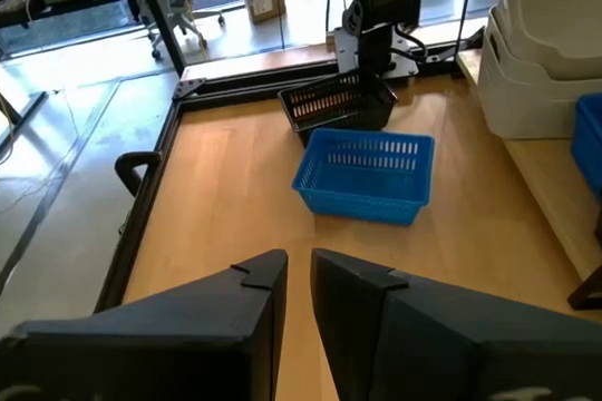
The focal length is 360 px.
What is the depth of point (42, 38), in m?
3.551
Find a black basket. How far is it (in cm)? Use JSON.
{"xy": [348, 100], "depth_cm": 64.4}
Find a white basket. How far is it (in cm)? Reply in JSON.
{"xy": [561, 32], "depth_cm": 40.5}
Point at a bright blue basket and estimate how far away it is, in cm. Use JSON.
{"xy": [363, 177], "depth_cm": 51.4}
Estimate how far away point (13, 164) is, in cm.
269.1
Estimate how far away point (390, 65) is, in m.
0.633
